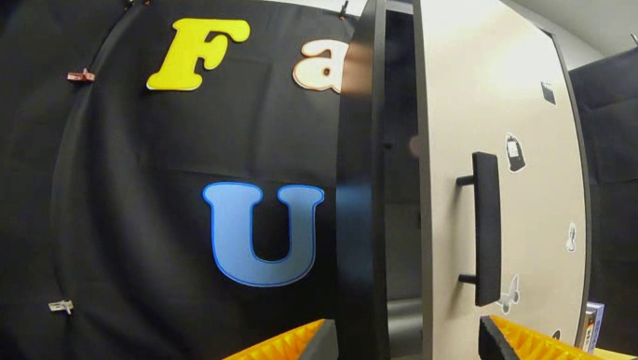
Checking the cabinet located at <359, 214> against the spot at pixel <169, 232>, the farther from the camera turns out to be the spot at pixel <169, 232>.
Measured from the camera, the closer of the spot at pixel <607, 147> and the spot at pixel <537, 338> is the spot at pixel <537, 338>.
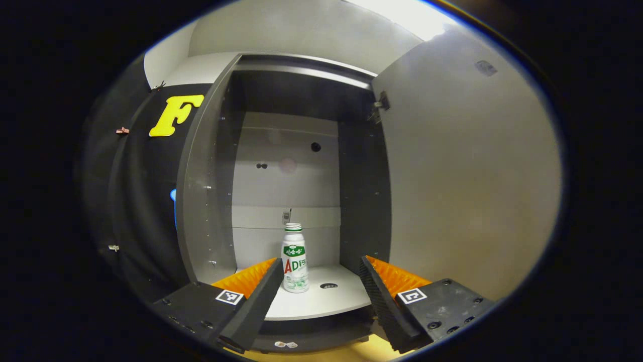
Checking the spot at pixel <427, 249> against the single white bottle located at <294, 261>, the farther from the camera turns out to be the single white bottle located at <294, 261>.
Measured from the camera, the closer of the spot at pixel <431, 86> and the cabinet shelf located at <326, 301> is the spot at pixel <431, 86>.
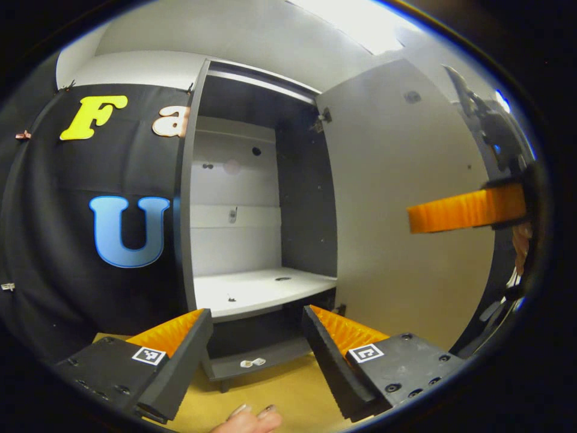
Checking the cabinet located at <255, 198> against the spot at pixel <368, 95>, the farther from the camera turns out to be the cabinet located at <255, 198>.
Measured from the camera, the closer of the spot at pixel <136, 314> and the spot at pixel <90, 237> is the spot at pixel <90, 237>.
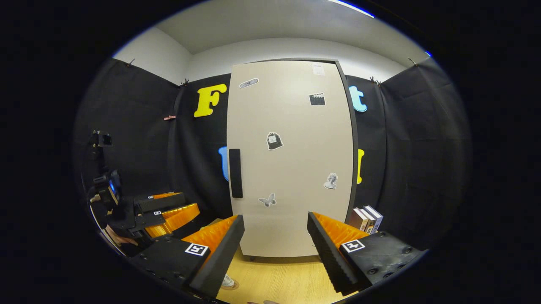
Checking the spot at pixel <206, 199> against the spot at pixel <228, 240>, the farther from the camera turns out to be the spot at pixel <206, 199>.
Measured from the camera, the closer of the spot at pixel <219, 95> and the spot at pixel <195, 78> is the spot at pixel <219, 95>.
